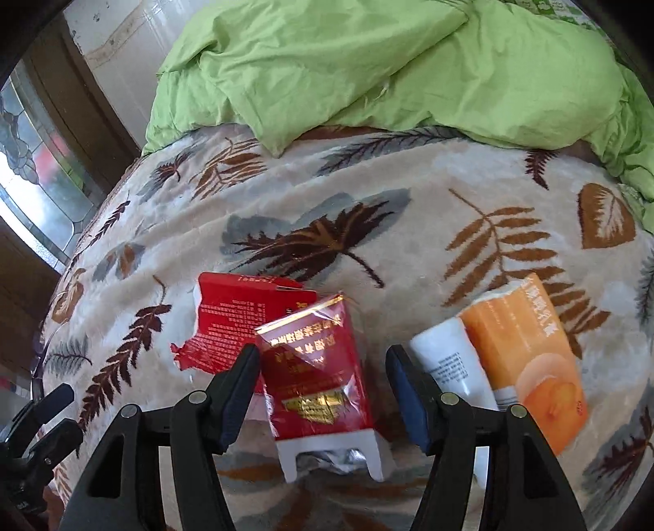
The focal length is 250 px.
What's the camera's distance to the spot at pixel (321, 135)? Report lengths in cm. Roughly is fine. around 27 cm
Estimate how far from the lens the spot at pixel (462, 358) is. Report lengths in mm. around 96 mm
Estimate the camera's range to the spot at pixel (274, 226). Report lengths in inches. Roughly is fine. around 8 in
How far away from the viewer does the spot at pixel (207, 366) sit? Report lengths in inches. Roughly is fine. around 5 in
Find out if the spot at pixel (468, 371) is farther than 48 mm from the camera yes
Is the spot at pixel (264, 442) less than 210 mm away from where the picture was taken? yes
